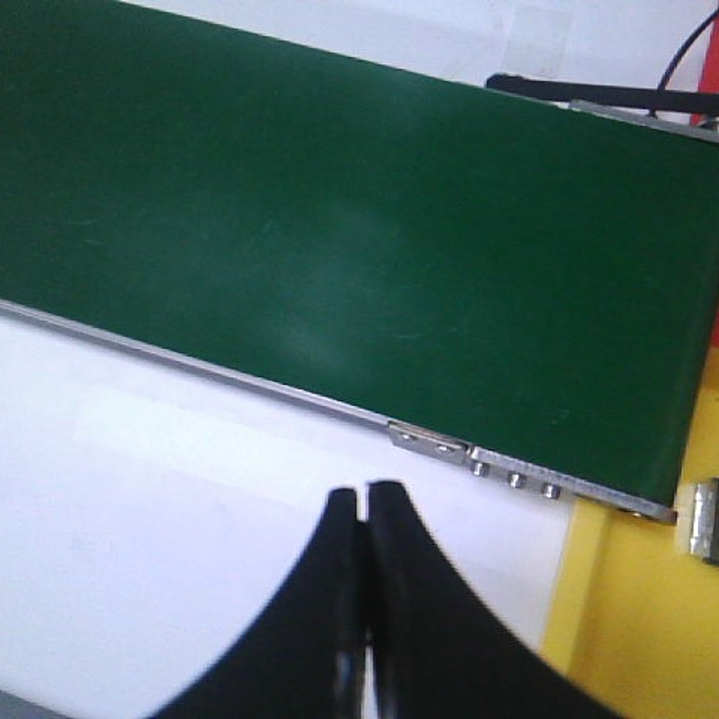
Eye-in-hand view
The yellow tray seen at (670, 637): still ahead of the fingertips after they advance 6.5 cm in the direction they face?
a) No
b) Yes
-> b
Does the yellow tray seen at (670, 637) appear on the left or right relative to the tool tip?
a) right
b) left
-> a
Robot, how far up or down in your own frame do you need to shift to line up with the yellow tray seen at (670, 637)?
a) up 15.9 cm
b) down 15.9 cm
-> b
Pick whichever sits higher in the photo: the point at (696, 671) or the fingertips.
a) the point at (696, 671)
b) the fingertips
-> b
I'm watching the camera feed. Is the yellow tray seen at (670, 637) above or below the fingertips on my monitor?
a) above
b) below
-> b
